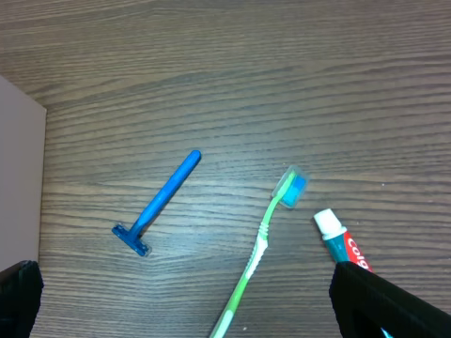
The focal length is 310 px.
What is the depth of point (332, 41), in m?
0.324
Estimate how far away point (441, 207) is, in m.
0.270
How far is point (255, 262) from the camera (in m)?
0.274
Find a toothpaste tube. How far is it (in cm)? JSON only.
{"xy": [341, 245], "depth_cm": 25.5}
